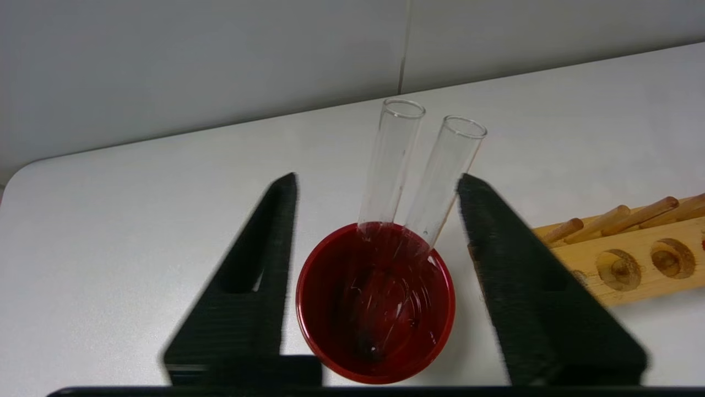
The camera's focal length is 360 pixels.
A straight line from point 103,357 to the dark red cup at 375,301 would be 8.2 inches long.
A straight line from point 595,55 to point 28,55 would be 19.2 inches long.
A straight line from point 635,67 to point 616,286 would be 11.0 inches long.
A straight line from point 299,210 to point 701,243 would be 10.2 inches long.
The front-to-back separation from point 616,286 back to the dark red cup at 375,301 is 2.0 inches.
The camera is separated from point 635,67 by 13.7 inches.
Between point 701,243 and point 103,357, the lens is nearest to point 701,243.
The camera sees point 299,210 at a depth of 11.9 inches.
